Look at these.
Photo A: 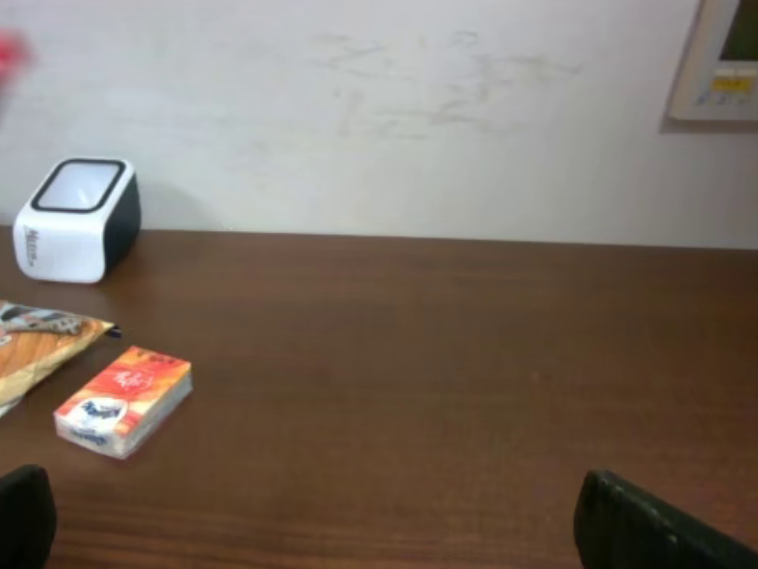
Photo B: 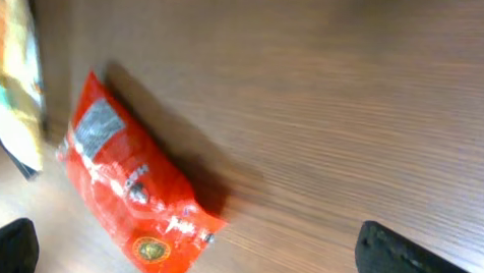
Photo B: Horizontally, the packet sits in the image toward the left.
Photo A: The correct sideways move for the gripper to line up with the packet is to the left.
